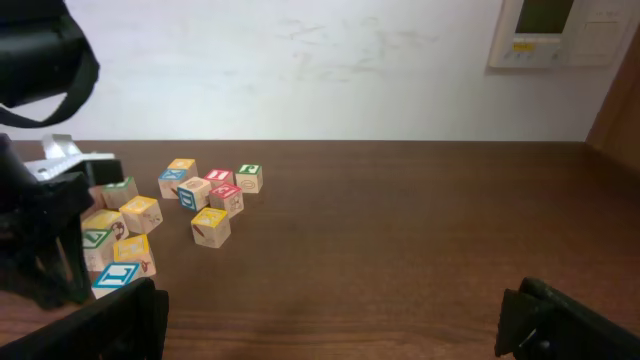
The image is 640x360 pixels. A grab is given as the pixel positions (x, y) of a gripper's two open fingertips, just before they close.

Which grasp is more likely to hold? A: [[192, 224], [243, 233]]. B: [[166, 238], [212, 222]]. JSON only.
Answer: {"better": "A", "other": "slips"}

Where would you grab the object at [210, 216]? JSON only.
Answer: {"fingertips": [[190, 243], [234, 225]]}

